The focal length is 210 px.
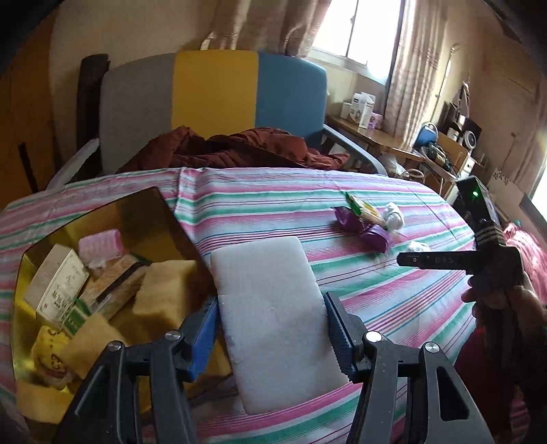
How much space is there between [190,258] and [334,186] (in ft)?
1.235

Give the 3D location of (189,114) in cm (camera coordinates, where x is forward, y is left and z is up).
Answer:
(74.8, 36.0, 54.4)

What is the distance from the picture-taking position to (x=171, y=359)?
61 mm

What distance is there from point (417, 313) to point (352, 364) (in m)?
0.265

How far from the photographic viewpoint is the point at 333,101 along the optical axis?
1173 millimetres

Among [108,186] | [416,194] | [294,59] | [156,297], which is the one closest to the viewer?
[156,297]

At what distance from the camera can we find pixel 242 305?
0.108 m

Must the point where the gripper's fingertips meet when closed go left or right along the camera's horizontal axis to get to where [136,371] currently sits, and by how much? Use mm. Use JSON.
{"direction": "left", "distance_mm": 55}

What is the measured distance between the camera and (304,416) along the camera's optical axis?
14.3 cm

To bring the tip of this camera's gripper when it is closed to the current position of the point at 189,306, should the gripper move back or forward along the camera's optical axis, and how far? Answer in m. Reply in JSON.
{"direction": "forward", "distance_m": 0.054}

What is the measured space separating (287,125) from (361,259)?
83.3cm

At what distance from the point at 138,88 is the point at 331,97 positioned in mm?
1164

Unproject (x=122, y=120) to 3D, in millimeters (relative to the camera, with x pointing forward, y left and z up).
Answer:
(646, 668, 529)

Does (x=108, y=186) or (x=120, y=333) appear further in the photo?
(x=108, y=186)

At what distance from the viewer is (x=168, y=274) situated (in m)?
0.180

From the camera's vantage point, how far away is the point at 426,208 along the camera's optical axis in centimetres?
51.8

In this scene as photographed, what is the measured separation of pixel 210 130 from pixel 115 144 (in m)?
0.468

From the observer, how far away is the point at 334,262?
0.298 m

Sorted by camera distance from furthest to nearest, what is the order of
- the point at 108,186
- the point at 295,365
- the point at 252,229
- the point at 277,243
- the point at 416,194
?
the point at 416,194 → the point at 108,186 → the point at 252,229 → the point at 277,243 → the point at 295,365

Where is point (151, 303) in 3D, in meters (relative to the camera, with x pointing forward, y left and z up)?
(0.151, 0.103, -0.055)

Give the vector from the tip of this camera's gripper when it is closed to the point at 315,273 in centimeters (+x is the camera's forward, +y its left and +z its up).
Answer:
(14.7, -5.9, -1.2)

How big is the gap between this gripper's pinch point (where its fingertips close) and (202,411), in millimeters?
140

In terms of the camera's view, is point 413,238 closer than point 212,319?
No

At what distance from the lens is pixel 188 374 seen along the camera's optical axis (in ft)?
0.201

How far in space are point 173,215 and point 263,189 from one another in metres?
0.213

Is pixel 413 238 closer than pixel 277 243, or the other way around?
pixel 277 243

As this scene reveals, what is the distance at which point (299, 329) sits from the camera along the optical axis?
0.337 ft
